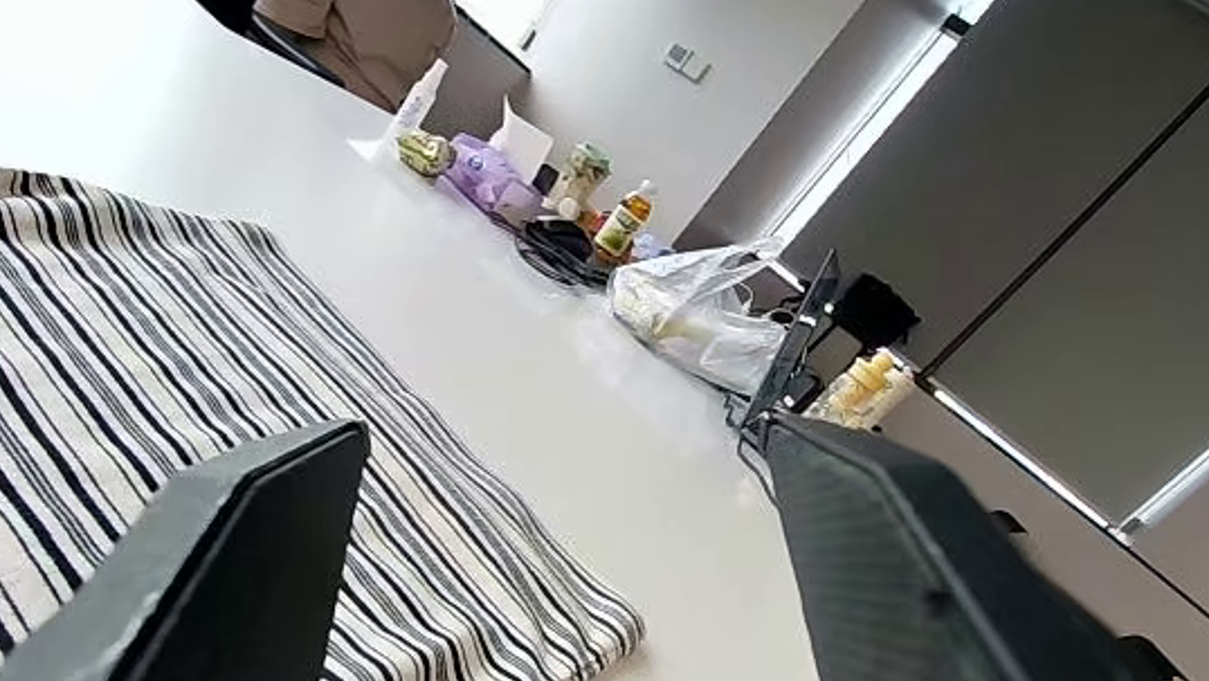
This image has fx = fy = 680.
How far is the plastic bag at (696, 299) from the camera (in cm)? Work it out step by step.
Real size ≈ 16.8 cm
Edges: (694, 252), (700, 375)
Size in the image = sqrt((700 - 694)^2 + (375 - 252)^2) = 123 px
Depth = focal length * real size / size in the image = 680 * 16.8 / 123 = 92.9 cm
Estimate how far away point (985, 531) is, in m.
0.065
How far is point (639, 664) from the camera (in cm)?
31.0
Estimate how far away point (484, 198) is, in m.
0.935
